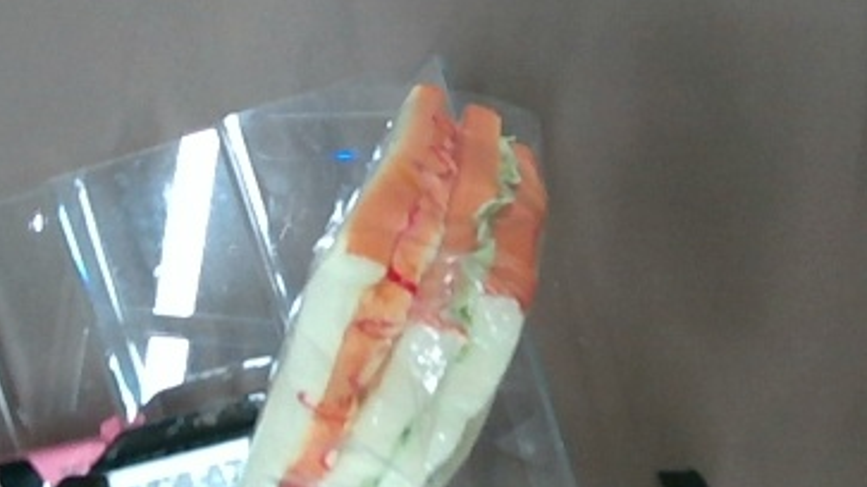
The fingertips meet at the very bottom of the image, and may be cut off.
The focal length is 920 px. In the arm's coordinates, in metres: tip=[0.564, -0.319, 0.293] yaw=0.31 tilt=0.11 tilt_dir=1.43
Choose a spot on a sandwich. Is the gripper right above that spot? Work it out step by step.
Sandwich: at (404, 321)
Spot straight below the gripper: (397, 381)
Gap right in the picture ≈ 0.002 m
Gap up in the picture ≈ 0.017 m
Picture right, in the arm's axes = (cos(yaw), sin(yaw)) = (cos(0.31), sin(0.31)) = (0.952, 0.305)
Picture up, in the arm's axes = (-sin(yaw), cos(yaw)) = (-0.305, 0.952)
Move = gap right · picture right + gap up · picture up = 0.002 · (0.952, 0.305) + 0.017 · (-0.305, 0.952) = (-0.003, 0.017) m
Goal = tip + move = (0.564, -0.319) + (-0.003, 0.017) = (0.561, -0.302) m
Distance to move = √((-0.003)² + 0.017²) = 0.017 m
Lined up (within 0.02 m)? 0.017 < 0.02, so yes
